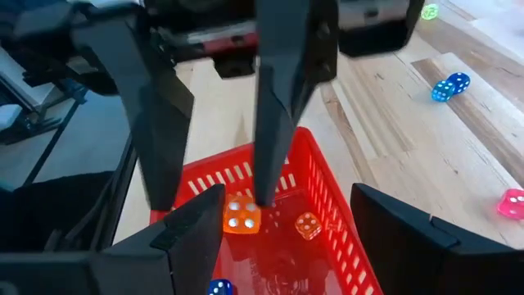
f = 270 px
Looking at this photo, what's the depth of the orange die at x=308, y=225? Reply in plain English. Looks like 18.5 cm.
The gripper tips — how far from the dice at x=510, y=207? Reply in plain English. That's about 15.6 cm.
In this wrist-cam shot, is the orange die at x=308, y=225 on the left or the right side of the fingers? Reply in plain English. I'm going with right.
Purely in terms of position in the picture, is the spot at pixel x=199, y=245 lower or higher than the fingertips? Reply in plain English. The spot at pixel x=199, y=245 is lower in the picture.
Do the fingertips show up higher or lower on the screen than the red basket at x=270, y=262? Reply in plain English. In the picture, the fingertips appear higher than the red basket at x=270, y=262.
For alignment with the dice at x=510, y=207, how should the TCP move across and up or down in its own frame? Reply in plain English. The in-plane displacement from the gripper axis to the dice at x=510, y=207 amounts to 14.3 cm to the right and 3.9 cm down.
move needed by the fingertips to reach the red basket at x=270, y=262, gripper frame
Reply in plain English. I'd say 0.9 cm to the left, 8.4 cm down and 4.8 cm forward.
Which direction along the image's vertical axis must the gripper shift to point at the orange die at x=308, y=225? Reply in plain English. Down from the camera's view.
